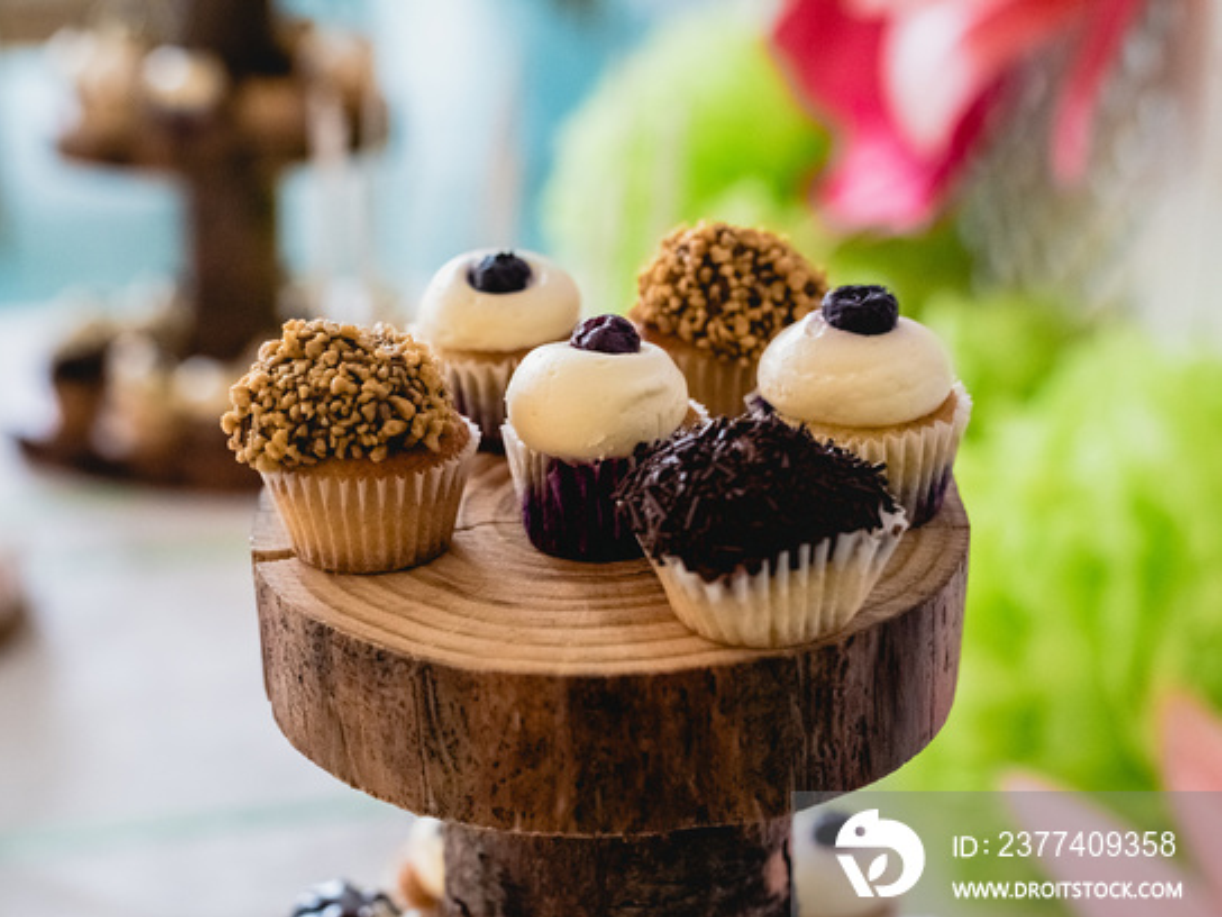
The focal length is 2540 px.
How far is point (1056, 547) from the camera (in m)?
0.810
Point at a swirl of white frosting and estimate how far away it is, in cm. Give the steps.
Location: (854, 374)
Edges: (758, 371), (953, 376)
Apparent size = √((953 - 758)² + (376 - 371)²) = 195 px
Physical size ≈ 4.4 cm
Depth = focal length × physical size / apparent size = 2540 × 4.4 / 195 = 57.3 cm
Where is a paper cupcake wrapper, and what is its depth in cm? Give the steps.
Location: (785, 589)
Edges: (677, 616), (888, 563)
Apparent size = √((888 - 677)² + (616 - 563)²) = 218 px
Physical size ≈ 4.4 cm
Depth = focal length × physical size / apparent size = 2540 × 4.4 / 218 = 51.3 cm
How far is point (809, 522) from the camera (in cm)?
51.8
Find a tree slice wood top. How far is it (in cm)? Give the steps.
Location: (596, 679)
Edges: (266, 666), (953, 693)
Apparent size = √((953 - 266)² + (693 - 666)²) = 688 px
Physical size ≈ 14.2 cm
Depth = focal length × physical size / apparent size = 2540 × 14.2 / 688 = 52.4 cm
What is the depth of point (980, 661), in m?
0.843
